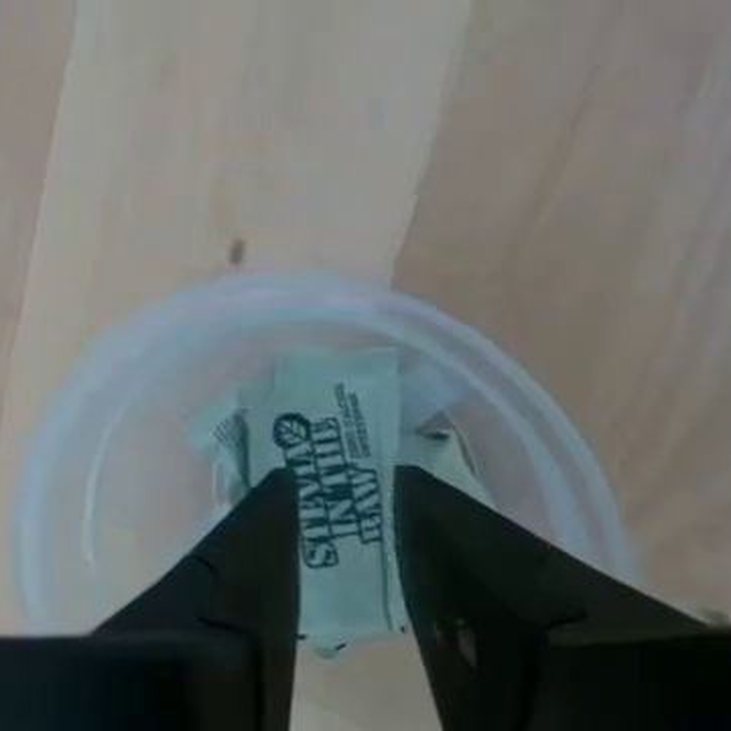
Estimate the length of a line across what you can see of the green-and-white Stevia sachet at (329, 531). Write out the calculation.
Physical size ≈ 6.0 cm
Opposite edges: (318, 349), (337, 649)
Size in the image = √((337 − 318)² + (649 − 349)²) = 301 px
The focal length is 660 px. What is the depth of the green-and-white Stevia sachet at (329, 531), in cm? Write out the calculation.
Depth = focal length × physical size / size in the image = 660 × 6.0 / 301 = 13.2 cm
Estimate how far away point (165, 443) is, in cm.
17.0
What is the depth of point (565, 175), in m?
0.138
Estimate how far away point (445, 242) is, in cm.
14.6
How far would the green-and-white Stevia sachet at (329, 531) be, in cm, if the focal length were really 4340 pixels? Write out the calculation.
Depth = focal length × physical size / size in the image = 4340 × 6.0 / 301 = 86.5 cm
